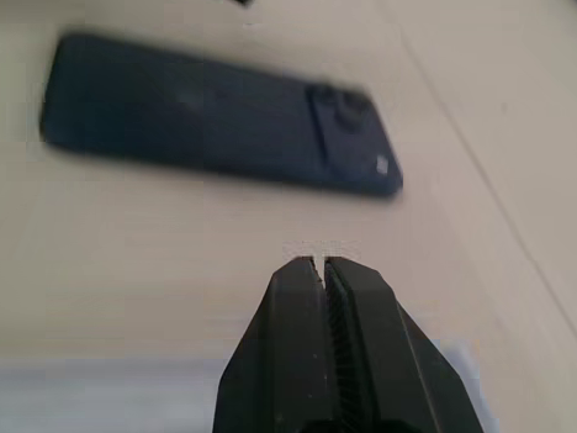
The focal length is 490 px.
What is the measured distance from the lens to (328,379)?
6.2 centimetres

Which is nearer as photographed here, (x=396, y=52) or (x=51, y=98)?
(x=51, y=98)

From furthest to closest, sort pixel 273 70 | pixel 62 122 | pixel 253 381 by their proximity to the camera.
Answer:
pixel 273 70, pixel 62 122, pixel 253 381

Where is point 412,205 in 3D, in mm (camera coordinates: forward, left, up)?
(251, -63, 5)

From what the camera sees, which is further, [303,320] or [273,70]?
[273,70]

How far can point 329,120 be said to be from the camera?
9.93 inches

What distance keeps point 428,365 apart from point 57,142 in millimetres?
169

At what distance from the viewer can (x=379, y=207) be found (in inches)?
9.42

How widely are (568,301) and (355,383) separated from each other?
0.23 m

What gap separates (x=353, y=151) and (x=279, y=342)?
7.35 inches

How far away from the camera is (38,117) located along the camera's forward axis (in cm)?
19.7

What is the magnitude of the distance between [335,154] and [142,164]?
3.59 inches

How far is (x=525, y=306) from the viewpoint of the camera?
23.4 centimetres

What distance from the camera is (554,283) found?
0.25 m

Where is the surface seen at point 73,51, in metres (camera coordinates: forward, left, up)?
(0.215, 0.095, 0.073)

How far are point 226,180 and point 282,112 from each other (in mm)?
53

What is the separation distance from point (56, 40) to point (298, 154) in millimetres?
128

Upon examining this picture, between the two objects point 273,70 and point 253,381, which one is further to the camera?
point 273,70

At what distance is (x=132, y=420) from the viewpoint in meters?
0.14

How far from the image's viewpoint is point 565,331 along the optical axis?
9.17 inches

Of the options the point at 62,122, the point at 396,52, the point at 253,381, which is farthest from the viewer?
the point at 396,52

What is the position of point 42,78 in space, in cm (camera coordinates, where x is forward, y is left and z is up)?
(21.3, 10.8, 6.1)

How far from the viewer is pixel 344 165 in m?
0.23
